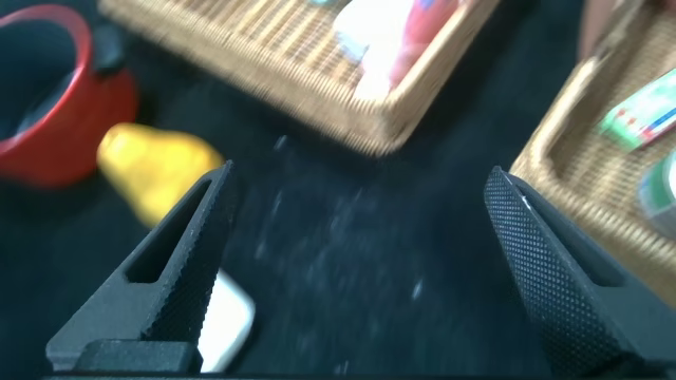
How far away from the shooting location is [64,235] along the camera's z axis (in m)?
0.300

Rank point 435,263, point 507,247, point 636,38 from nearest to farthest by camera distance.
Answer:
point 507,247
point 435,263
point 636,38

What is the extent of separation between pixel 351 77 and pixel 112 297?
256 mm

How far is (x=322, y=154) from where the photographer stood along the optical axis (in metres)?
0.281

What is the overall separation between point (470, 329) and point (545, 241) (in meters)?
0.152

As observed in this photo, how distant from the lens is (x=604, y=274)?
0.083m

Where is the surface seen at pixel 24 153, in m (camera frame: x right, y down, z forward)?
(-0.242, -0.031, 0.265)

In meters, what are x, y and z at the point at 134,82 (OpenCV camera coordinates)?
(-0.205, -0.113, 0.348)

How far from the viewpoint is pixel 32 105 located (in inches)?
14.18

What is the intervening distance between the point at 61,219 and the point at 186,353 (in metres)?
0.330

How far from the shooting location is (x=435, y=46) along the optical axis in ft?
0.710

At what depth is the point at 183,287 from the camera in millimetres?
83

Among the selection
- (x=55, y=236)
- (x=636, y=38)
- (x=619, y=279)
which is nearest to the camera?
(x=619, y=279)

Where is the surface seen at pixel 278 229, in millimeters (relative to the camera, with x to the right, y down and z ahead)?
(-44, 28, 266)

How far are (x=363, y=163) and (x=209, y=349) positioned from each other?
174 mm

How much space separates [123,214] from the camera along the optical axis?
0.298 metres

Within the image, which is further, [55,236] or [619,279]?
[55,236]

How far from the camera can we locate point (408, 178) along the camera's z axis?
10.30 inches

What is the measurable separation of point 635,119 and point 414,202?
0.500ft

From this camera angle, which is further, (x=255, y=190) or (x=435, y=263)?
(x=255, y=190)

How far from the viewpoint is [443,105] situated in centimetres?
27.7

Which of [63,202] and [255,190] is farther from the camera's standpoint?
[63,202]

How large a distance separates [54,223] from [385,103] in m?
0.311
